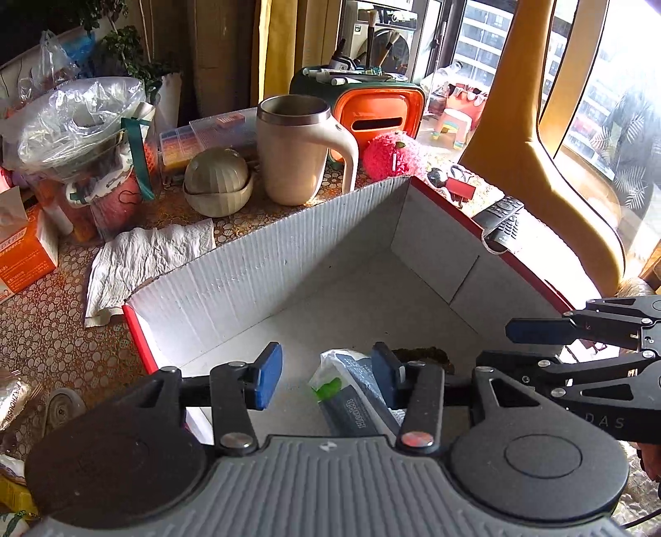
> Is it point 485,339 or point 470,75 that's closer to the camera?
It looks like point 485,339 is nearer.
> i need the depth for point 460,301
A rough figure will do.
Point 460,301 sits about 12 inches away.
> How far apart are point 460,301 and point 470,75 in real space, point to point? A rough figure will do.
About 107 inches.
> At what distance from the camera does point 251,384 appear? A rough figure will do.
4 inches.
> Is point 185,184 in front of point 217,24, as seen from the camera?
yes
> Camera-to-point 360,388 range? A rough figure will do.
Approximately 8 inches.
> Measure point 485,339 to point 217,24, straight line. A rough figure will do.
Straight line: 65 inches.
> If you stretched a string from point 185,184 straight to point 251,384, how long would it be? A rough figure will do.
roughly 13 inches
